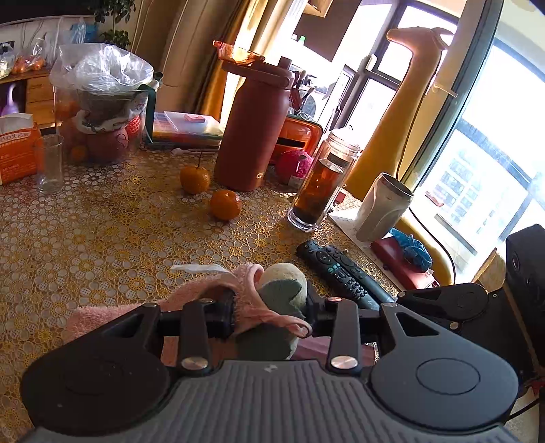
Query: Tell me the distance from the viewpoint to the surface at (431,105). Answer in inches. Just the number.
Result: 33.9
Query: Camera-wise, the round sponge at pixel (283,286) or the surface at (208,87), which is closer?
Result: round sponge at pixel (283,286)
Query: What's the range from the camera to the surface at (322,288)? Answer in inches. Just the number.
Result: 14.2
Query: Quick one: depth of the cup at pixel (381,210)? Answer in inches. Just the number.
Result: 18.1
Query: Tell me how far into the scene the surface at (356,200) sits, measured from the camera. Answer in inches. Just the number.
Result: 27.3
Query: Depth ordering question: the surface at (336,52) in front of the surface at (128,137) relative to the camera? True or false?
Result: False.
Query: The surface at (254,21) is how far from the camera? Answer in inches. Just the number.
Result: 46.2
